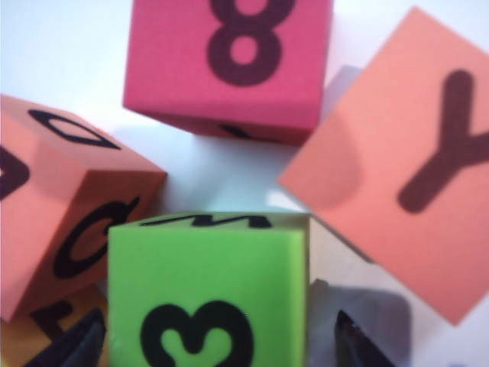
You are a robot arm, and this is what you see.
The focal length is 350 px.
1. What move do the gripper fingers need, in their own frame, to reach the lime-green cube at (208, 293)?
Left 0.1 centimeters; up 1.4 centimeters; back 0.3 centimeters
